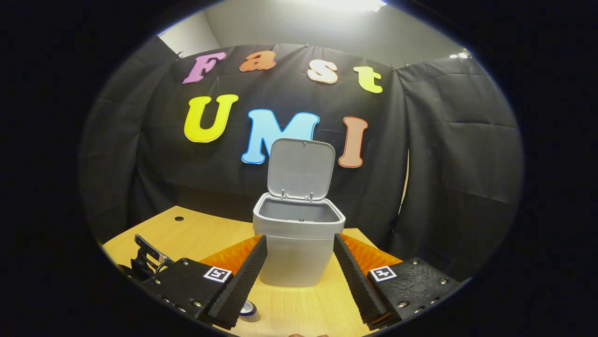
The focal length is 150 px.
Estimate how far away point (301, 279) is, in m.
0.304
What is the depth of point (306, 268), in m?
0.297
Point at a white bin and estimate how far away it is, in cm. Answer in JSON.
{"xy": [291, 233], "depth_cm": 27.2}
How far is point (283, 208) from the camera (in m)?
0.461
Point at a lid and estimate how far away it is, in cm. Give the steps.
Position in the image: (302, 158)
Edge pixels: (268, 166), (332, 172)
Apparent size = √((332 − 268)² + (172 − 166)²) = 64 px
Actual size ≈ 19.2 cm
Depth = focal length × actual size / apparent size = 150 × 19.2 / 64 = 45.0 cm
